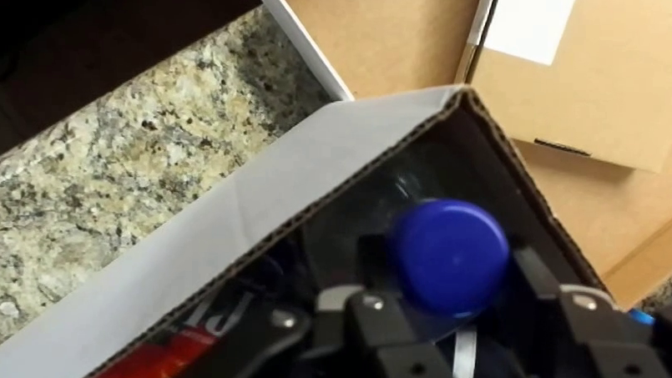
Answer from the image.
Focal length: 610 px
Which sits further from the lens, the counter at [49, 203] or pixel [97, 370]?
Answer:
the counter at [49, 203]
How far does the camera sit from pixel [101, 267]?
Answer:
40.6 centimetres
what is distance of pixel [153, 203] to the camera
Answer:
40.9 centimetres
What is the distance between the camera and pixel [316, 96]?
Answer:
41.8 centimetres
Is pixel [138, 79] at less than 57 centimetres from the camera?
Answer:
yes
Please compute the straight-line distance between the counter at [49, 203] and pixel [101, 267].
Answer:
5.3 centimetres
